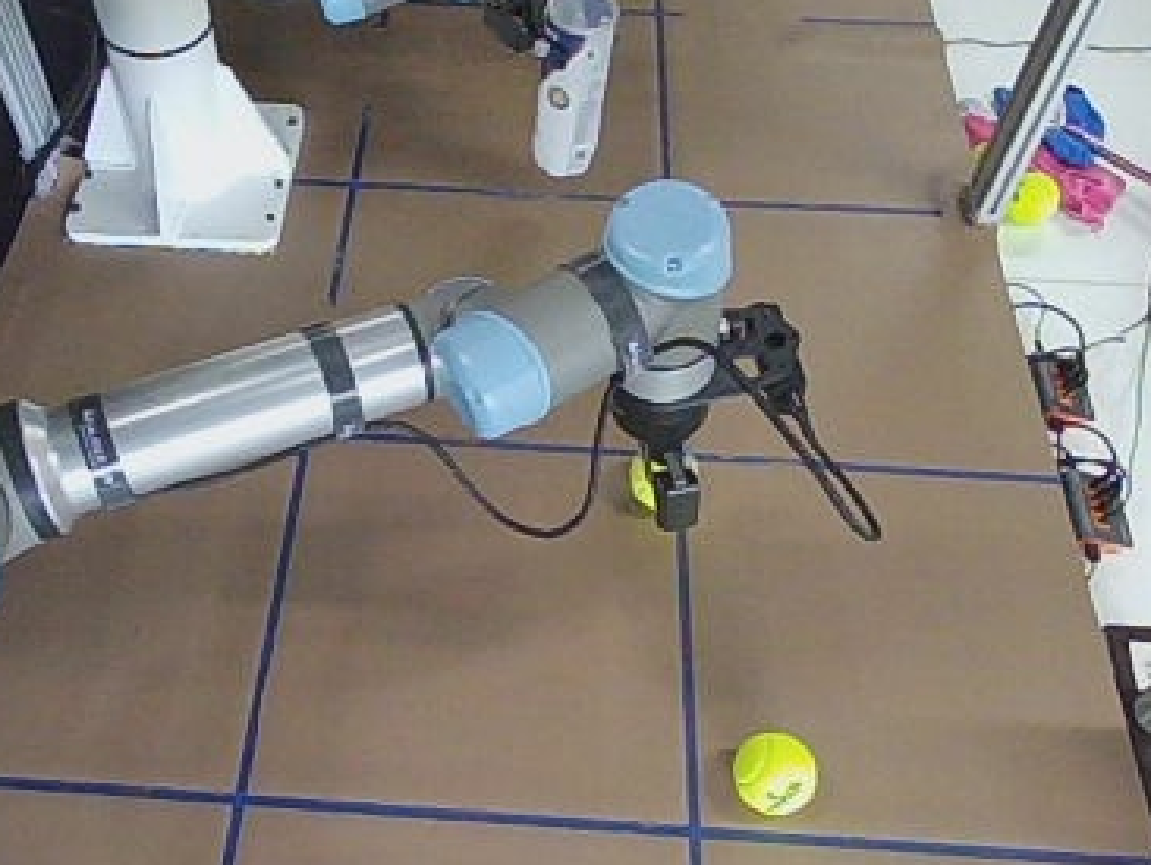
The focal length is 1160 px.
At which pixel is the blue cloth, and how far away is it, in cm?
(1083, 117), 170.0 cm
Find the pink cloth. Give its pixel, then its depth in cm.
(1092, 193), 160.2 cm
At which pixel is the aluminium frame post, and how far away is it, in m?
(1039, 92), 1.282 m
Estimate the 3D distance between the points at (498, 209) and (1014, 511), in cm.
69.0
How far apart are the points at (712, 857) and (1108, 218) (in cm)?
112.3
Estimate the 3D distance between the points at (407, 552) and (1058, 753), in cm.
62.9
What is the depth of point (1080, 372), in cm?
137.1
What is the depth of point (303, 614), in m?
1.126
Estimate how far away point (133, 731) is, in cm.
105.8
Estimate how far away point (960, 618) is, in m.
1.125
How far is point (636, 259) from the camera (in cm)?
68.6
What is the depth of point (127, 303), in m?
1.359
